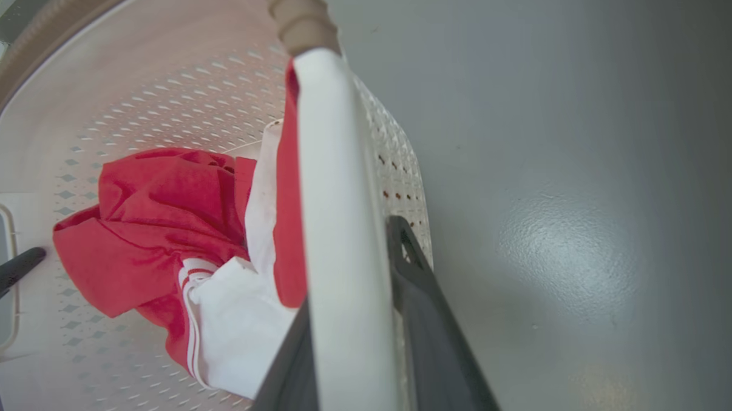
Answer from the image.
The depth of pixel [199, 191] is 0.20 m.
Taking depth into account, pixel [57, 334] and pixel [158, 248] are 0.11 m apart.
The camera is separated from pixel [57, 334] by 0.20 m.
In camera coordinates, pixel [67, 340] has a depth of 0.20 m.
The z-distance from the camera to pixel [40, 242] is 0.20 m.
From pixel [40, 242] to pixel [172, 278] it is 0.11 m.
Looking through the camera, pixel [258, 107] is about 0.20 m away.
